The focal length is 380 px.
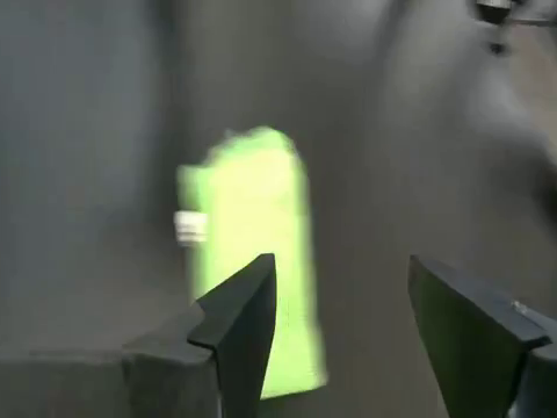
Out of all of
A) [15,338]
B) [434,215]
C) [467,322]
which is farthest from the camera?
[434,215]

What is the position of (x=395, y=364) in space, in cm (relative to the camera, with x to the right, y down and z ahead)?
(8.0, 10.7, 25.1)

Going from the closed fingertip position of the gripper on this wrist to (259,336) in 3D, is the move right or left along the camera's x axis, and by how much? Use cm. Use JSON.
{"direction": "left", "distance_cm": 2.4}

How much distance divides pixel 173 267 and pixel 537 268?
0.300 meters

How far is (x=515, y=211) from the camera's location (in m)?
0.333

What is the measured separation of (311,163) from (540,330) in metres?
0.265

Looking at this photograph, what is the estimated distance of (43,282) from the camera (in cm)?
24.2

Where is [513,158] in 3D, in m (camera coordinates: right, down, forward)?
(0.244, -0.053, 0.369)

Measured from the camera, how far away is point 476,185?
34.0cm

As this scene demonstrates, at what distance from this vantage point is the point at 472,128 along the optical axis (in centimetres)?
37.8

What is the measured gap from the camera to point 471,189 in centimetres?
33.6

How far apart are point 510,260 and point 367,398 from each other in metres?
0.175

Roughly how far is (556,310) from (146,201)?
0.337 metres

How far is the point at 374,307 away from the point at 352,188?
0.100 metres

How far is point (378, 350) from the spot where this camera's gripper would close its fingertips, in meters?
0.173

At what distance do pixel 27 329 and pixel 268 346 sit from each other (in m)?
0.200

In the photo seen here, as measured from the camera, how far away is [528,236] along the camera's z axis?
0.322 m

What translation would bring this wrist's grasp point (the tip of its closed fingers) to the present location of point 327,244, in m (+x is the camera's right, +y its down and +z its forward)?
(0.018, 0.007, 0.176)

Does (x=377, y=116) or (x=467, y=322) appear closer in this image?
(x=467, y=322)

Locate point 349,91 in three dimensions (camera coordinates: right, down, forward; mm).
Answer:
(71, -116, 367)

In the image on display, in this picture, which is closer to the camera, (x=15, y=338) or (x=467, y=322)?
(x=467, y=322)

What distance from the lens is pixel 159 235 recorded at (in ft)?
0.886

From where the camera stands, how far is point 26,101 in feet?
0.985

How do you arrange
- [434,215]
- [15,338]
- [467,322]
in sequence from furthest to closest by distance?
1. [434,215]
2. [15,338]
3. [467,322]

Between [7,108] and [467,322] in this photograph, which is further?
[7,108]

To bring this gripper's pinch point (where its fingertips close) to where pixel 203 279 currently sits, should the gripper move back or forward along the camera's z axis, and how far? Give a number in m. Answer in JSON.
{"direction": "forward", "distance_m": 0.146}

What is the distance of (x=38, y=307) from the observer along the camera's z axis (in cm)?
23.5
